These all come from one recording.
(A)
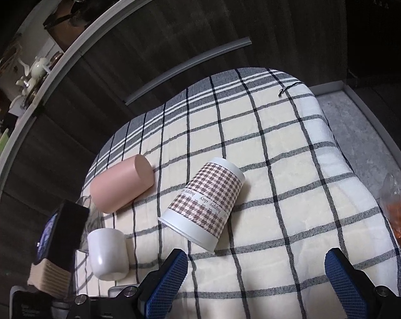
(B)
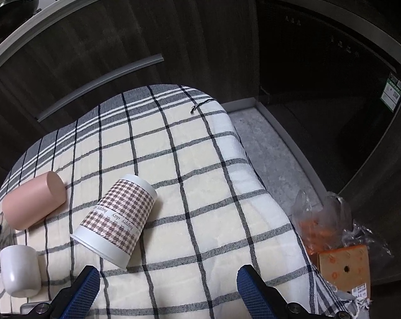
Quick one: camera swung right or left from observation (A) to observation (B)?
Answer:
right
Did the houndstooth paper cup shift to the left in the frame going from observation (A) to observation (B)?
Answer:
yes
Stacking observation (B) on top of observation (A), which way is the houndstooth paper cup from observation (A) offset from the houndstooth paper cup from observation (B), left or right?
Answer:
right
